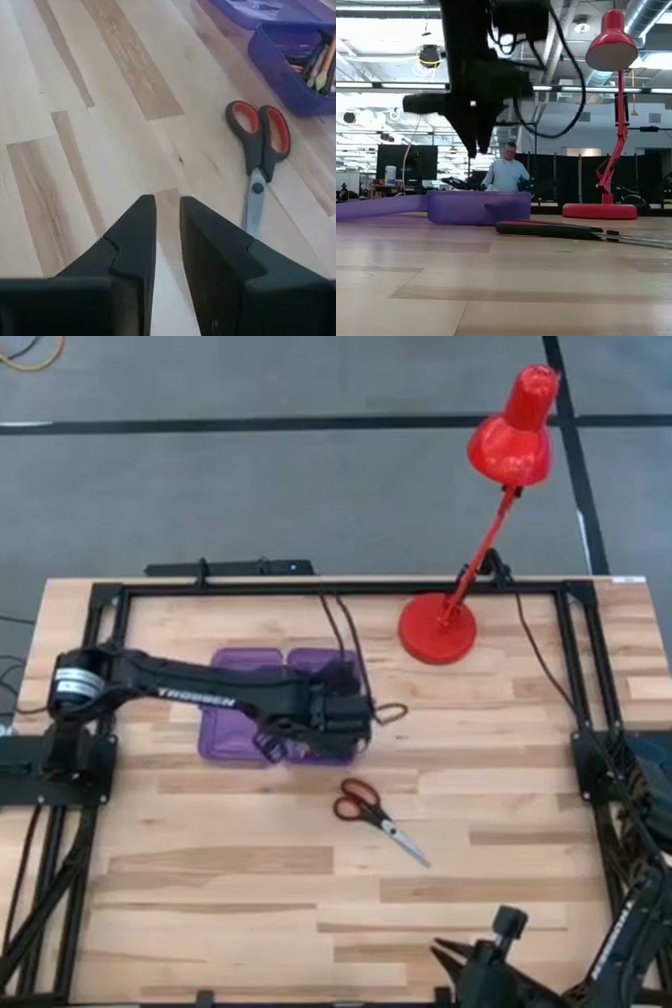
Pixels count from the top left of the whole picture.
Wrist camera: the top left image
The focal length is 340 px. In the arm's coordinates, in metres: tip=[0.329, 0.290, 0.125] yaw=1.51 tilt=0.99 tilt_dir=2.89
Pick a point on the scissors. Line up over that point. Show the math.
Scissors: pixel (258, 153)
Where the gripper would land: (91, 296)
Gap right in the image ~ 0.155 m
Gap up in the image ~ 0.141 m
Image right, in the arm's axes = (cos(yaw), sin(yaw)) = (cos(1.51), sin(1.51)) = (0.061, 0.998)
Image up, in the arm's axes = (-sin(yaw), cos(yaw)) = (-0.998, 0.061)
Move = gap right * image right + gap up * image up = 0.155 * (0.061, 0.998) + 0.141 * (-0.998, 0.061) = (-0.131, 0.163) m
Target = tip + move = (0.329, 0.290) + (-0.131, 0.163) = (0.198, 0.453) m
Distance to move = sqrt((-0.131)**2 + 0.163**2) = 0.209 m
Lined up before the move (within 0.02 m)? 0.209 >= 0.02, so no
